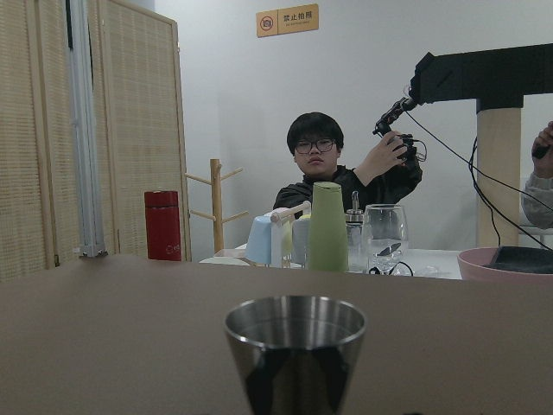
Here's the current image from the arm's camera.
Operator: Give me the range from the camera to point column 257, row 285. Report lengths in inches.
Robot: 22.0in
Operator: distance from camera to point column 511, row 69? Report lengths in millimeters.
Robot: 1013mm
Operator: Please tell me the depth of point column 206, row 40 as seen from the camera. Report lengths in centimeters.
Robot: 267.6cm
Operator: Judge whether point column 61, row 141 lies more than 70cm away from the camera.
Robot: Yes
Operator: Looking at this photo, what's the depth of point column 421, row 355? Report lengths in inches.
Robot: 13.6in
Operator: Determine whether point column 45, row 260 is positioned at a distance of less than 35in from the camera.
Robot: No
